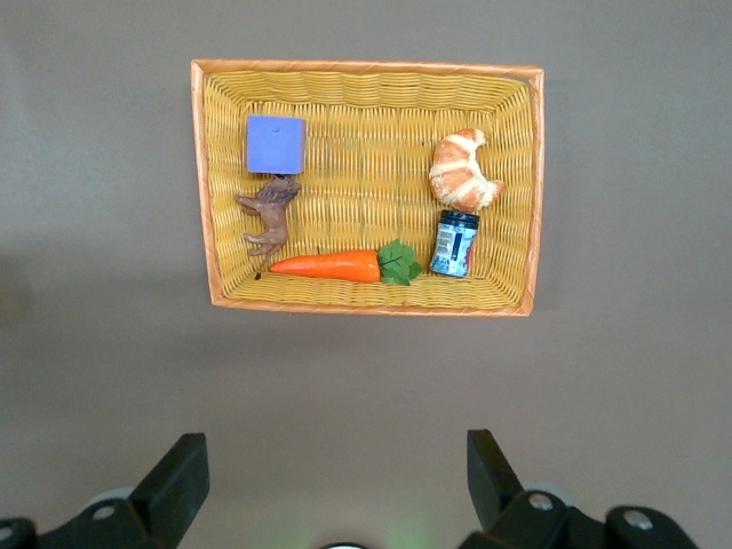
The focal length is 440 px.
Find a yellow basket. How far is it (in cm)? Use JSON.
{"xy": [378, 117], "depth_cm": 54.8}
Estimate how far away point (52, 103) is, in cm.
55.7
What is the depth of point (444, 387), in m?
0.617
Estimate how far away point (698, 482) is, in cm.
63.7
